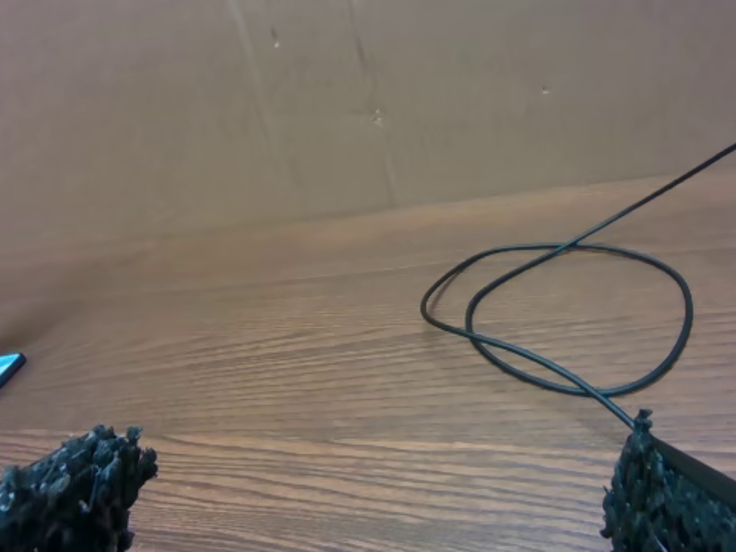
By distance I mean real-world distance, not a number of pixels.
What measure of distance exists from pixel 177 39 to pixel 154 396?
43.7cm

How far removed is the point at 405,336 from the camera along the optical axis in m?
0.413

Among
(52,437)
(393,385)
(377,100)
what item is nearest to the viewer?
(393,385)

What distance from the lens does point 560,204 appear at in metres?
0.546

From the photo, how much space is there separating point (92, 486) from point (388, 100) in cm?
56.3

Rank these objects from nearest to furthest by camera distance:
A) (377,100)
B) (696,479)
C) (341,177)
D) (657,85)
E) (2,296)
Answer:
1. (696,479)
2. (657,85)
3. (377,100)
4. (341,177)
5. (2,296)

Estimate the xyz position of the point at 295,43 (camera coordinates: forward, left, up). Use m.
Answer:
(0.579, 0.085, 0.271)

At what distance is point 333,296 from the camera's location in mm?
497

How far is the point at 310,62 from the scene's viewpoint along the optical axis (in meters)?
0.585

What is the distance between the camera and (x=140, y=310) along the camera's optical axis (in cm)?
57.4

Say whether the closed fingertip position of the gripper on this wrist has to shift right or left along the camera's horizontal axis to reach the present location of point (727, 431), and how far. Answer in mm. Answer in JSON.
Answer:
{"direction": "right", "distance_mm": 198}

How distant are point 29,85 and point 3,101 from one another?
61 millimetres

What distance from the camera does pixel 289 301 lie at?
0.509 metres

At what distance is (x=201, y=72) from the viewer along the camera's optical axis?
625 millimetres

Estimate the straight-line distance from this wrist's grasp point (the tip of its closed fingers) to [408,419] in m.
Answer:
0.251

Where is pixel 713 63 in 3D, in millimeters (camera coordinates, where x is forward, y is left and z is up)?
(485, -346, 213)

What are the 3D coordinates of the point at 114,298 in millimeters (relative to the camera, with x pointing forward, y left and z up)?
(621, 314, -28)

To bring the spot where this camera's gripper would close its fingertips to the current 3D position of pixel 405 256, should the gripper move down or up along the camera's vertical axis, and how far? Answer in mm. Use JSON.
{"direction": "up", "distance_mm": 55}

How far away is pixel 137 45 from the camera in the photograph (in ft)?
2.052

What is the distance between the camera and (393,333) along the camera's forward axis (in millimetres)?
421

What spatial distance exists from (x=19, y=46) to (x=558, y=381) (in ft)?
2.558

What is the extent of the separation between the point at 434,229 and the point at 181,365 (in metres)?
0.301

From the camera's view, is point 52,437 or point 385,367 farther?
point 52,437

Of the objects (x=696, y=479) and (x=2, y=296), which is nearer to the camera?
(x=696, y=479)

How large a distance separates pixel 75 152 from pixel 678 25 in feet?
2.558

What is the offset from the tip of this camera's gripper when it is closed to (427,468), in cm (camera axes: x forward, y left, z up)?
(20.4, -3.4, -8.2)
